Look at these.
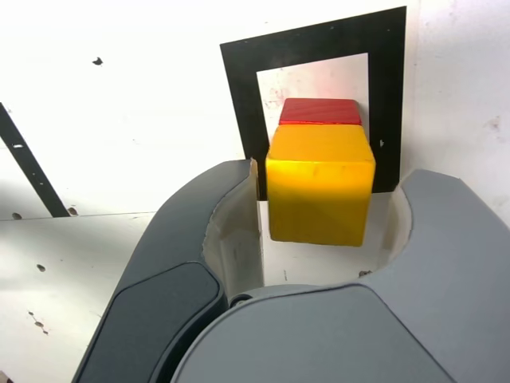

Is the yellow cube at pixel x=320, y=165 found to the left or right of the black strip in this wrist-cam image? right
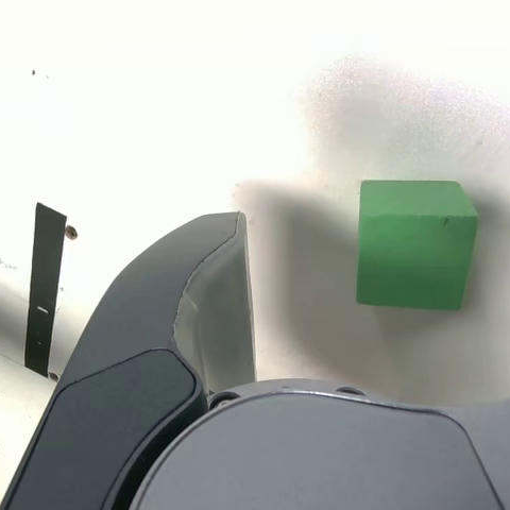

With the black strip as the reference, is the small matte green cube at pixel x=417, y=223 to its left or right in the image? right
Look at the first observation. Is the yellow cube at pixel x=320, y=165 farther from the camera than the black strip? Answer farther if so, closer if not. closer
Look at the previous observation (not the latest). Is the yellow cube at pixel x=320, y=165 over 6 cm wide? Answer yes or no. no
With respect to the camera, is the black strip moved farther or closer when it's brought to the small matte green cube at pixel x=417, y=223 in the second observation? closer
